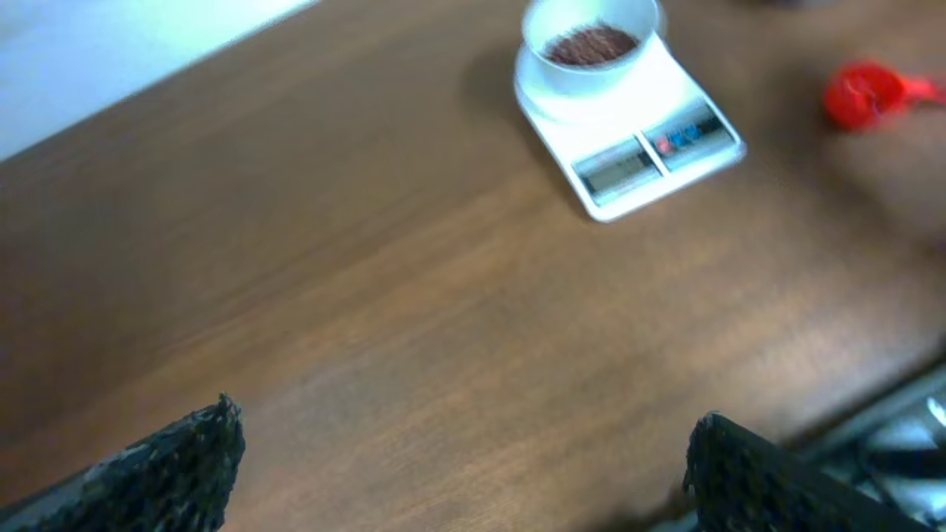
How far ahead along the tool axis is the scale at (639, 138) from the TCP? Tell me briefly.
I'd say 15.2 in.
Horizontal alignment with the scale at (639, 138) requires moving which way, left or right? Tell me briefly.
Easy: right.
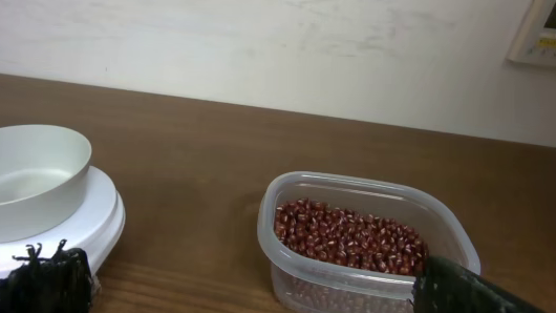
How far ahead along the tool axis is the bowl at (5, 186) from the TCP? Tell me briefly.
I'd say 7.5 in.
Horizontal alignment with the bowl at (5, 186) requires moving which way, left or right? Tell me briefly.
Easy: left.
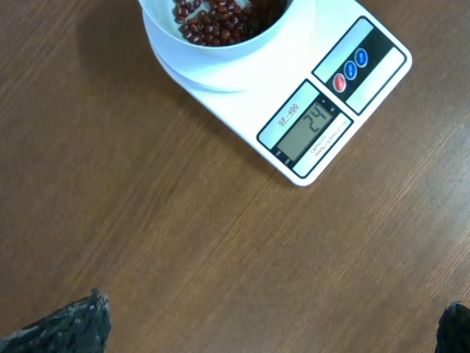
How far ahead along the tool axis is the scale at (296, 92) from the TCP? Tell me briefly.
I'd say 9.4 in.
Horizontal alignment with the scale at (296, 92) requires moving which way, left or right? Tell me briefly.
Easy: right.
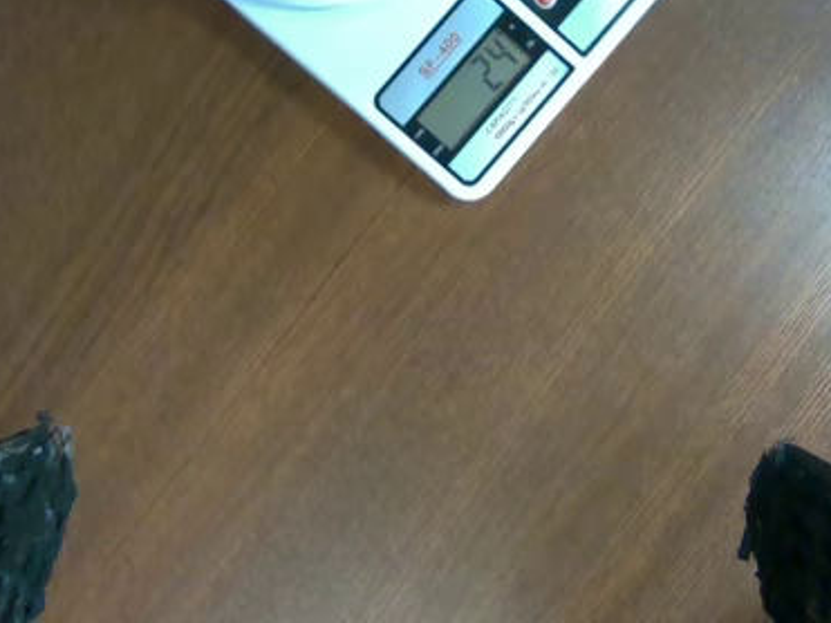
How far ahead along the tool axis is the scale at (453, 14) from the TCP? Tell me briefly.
I'd say 9.4 in.
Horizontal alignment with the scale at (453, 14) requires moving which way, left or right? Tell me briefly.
Easy: right.
